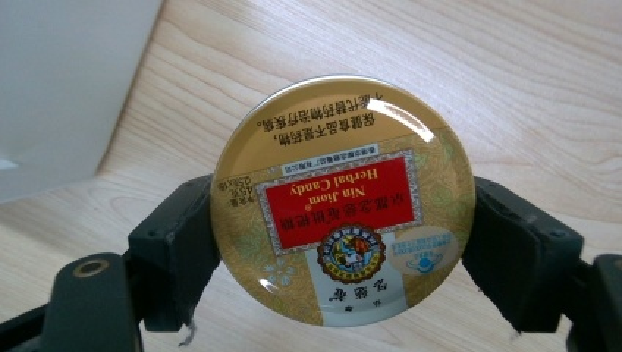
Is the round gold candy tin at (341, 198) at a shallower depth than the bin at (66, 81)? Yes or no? yes
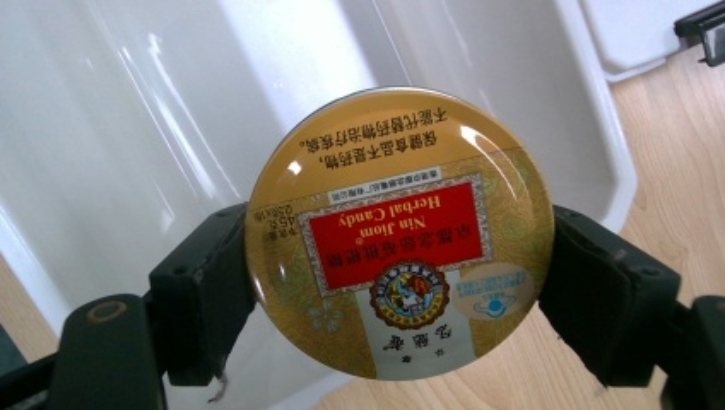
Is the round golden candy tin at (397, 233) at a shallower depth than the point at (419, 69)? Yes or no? yes
